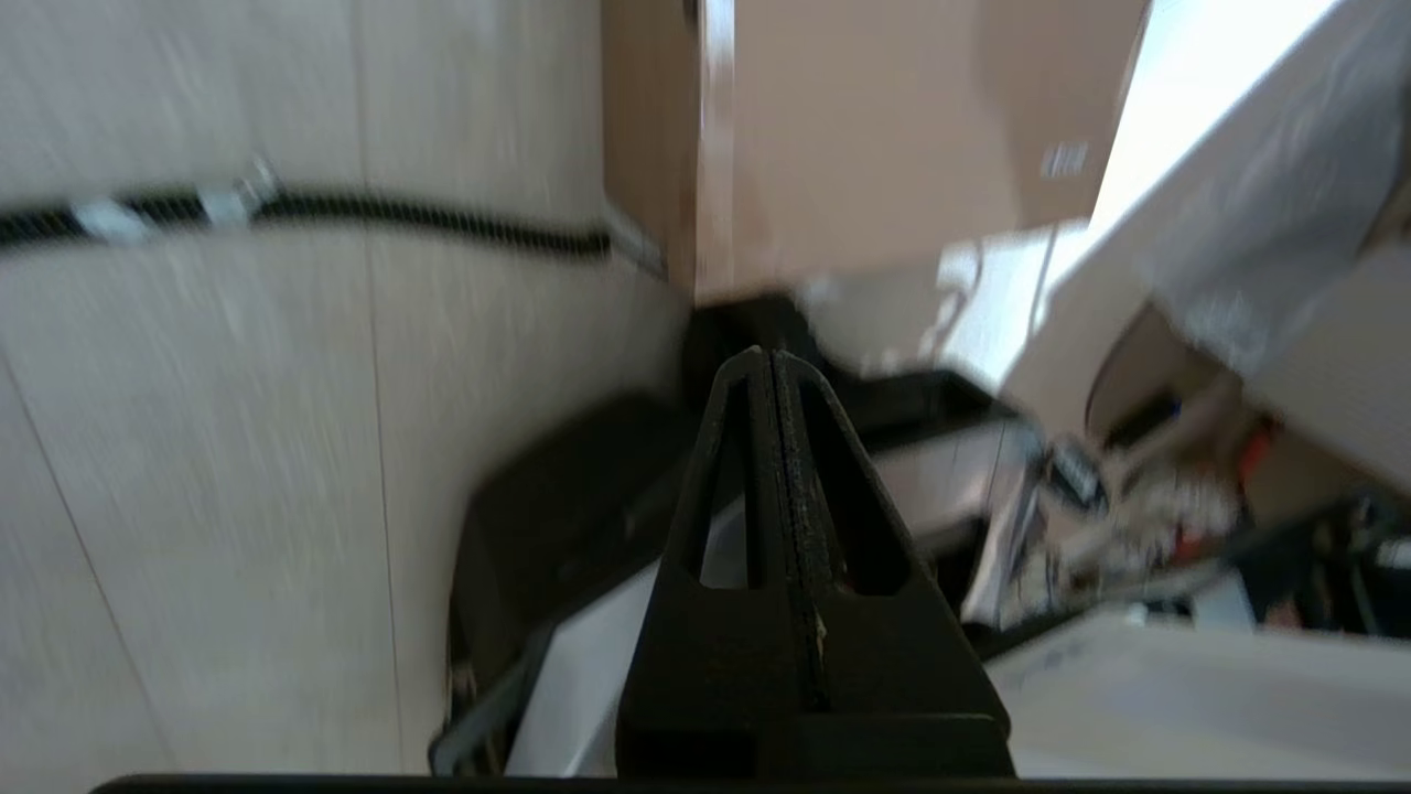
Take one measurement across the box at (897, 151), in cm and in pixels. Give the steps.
Actual span ≈ 37.0 cm
Edges: (605, 151), (1109, 151)
Span in pixels = 1109 − 605 = 504 px
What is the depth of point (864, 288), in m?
0.724
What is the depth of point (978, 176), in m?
0.484
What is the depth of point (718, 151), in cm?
39.2
